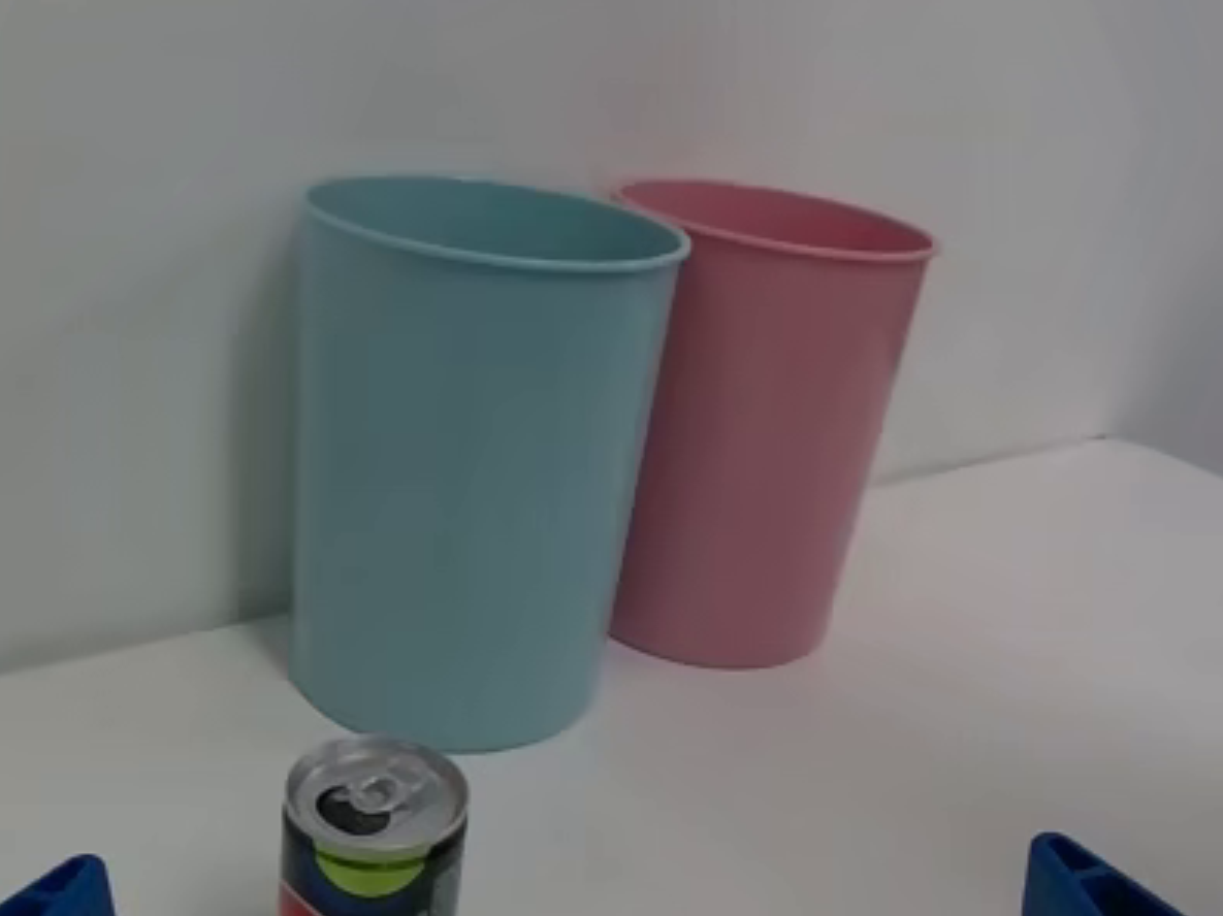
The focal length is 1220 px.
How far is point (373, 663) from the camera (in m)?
0.530
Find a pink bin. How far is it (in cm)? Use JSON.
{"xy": [784, 351], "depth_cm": 56.6}
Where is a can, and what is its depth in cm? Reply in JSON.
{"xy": [369, 858], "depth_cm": 32.6}
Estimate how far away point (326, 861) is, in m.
0.328
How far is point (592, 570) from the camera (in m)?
0.535
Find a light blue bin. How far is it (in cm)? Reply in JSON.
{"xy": [475, 413], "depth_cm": 47.5}
